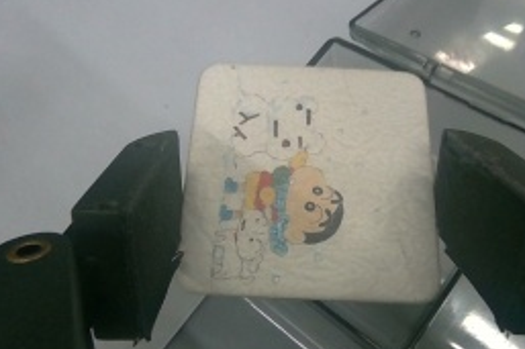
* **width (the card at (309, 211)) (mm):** 50
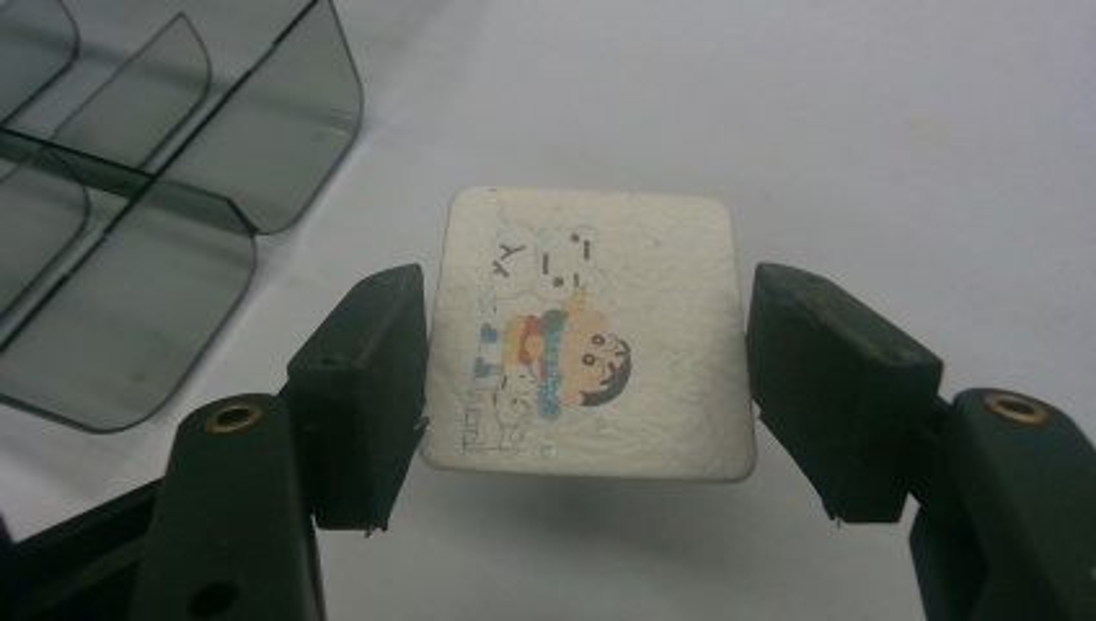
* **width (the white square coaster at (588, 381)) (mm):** 50
